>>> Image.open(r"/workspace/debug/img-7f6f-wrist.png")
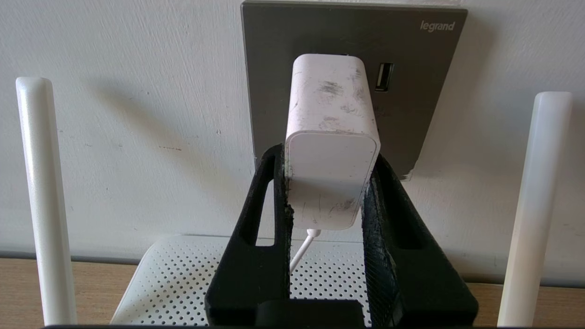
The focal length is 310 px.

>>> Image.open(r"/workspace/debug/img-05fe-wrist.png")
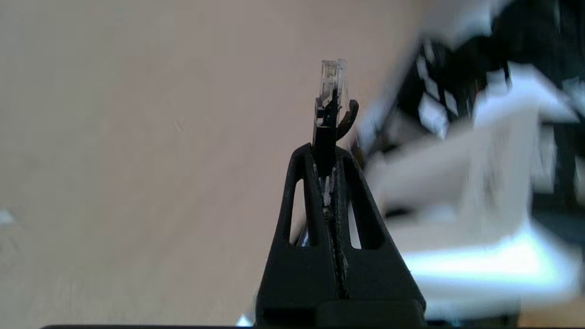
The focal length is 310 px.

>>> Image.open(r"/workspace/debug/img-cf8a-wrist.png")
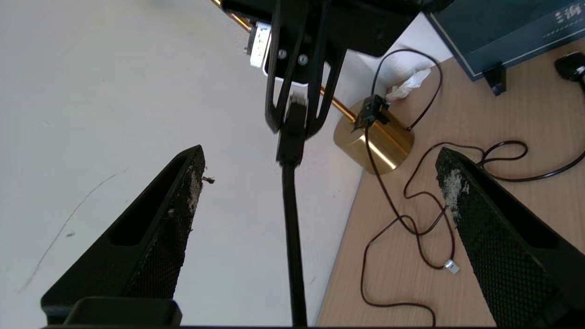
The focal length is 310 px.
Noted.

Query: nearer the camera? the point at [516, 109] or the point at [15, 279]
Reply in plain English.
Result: The point at [15, 279] is the nearer one.
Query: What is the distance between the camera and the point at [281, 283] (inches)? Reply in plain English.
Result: 18.9 inches, roughly.
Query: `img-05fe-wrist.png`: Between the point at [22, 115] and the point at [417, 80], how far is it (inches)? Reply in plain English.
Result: roughly 19.4 inches
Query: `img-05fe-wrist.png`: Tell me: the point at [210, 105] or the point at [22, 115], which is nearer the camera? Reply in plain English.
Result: Should be the point at [22, 115].
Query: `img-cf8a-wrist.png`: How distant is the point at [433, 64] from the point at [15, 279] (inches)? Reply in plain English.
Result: About 30.1 inches.
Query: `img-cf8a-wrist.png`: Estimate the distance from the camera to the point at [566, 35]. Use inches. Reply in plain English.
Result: It's roughly 17.6 inches from the lens.
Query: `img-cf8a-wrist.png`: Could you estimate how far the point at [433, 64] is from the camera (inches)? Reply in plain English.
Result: The point at [433, 64] sits about 26.2 inches away.
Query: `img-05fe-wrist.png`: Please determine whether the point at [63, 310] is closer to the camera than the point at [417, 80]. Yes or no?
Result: yes
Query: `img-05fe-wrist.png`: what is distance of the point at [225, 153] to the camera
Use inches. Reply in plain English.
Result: 13.0 inches.
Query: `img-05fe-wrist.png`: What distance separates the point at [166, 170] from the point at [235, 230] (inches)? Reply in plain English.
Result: I'd say 3.6 inches.
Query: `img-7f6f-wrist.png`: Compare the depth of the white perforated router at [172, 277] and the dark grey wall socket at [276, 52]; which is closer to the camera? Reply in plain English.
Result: It's the dark grey wall socket.
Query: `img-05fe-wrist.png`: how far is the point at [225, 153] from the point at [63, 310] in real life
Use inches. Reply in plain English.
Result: I'd say 7.5 inches.
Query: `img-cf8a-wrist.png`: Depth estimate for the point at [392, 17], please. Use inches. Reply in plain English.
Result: About 6.7 inches.
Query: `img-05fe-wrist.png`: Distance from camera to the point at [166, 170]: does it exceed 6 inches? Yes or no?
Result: yes
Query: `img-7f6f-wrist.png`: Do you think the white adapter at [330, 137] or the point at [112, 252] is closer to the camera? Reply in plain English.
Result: the white adapter at [330, 137]
